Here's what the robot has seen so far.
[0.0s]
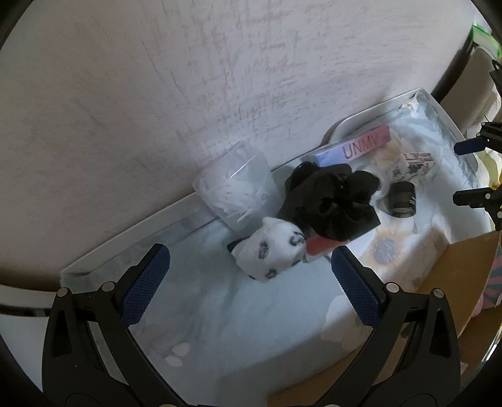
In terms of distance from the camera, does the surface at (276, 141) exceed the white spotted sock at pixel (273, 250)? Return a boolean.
true
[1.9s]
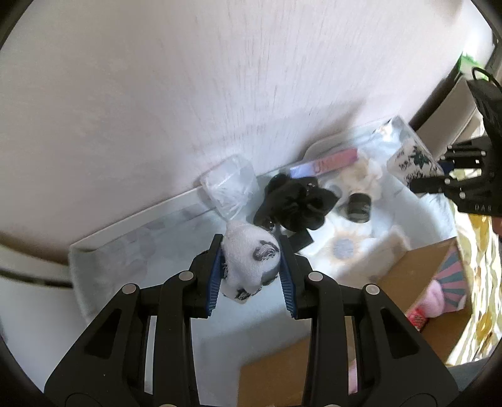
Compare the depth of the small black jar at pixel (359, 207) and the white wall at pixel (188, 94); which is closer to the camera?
the white wall
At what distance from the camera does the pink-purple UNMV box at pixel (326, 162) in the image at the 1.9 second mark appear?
27.0 centimeters
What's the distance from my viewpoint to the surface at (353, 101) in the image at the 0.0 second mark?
15.8 centimeters
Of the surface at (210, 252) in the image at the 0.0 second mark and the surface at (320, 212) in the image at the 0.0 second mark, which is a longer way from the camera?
the surface at (210, 252) in the image at the 0.0 second mark
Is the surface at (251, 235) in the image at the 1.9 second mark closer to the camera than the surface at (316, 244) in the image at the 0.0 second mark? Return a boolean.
true
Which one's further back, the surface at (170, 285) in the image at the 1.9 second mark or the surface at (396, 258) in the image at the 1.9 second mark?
the surface at (396, 258) in the image at the 1.9 second mark
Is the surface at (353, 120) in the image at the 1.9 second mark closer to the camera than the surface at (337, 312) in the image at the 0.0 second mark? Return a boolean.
false
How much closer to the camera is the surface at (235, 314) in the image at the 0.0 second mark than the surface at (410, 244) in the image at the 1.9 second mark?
7.9 centimeters
